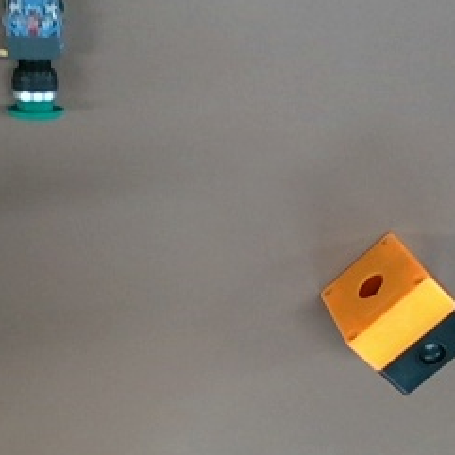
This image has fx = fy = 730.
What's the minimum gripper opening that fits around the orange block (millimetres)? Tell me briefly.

Around 70 mm, I'd say.

